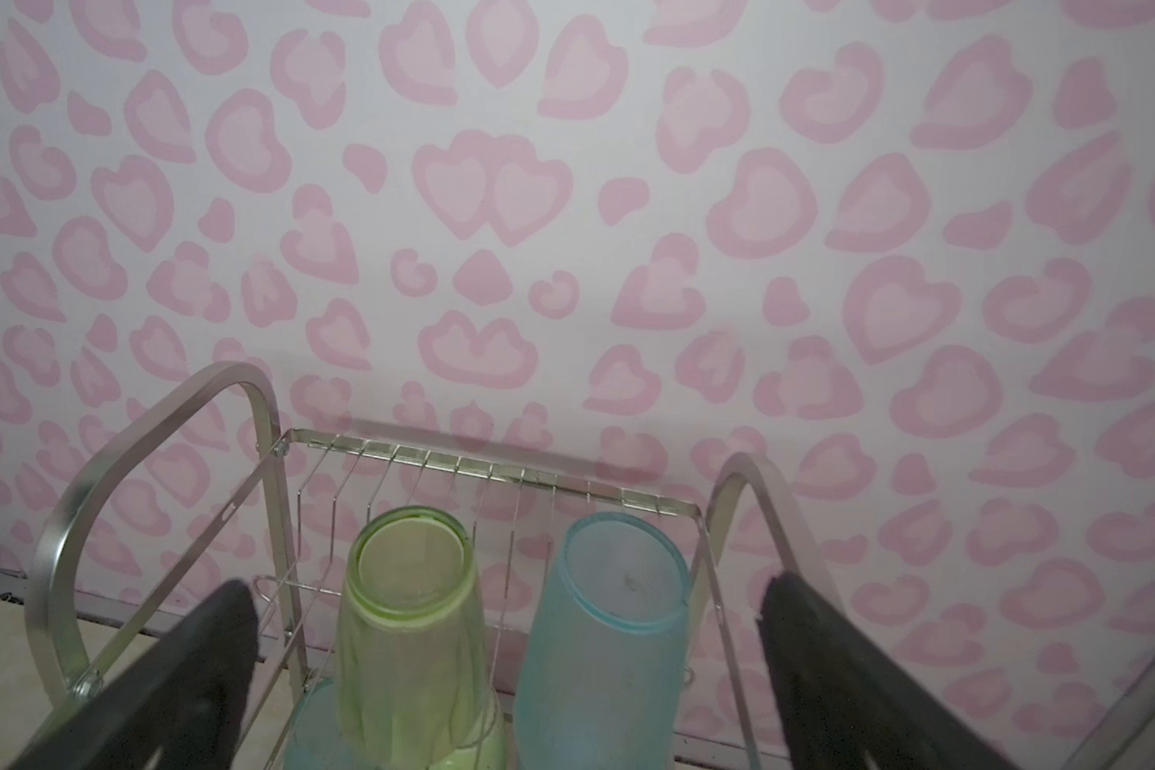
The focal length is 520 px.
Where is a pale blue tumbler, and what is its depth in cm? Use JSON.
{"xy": [605, 651], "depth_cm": 21.7}
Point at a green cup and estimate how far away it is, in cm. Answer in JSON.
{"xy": [413, 674], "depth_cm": 24.4}
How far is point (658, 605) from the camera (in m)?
0.217
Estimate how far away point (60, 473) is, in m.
0.570
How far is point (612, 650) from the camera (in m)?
0.215
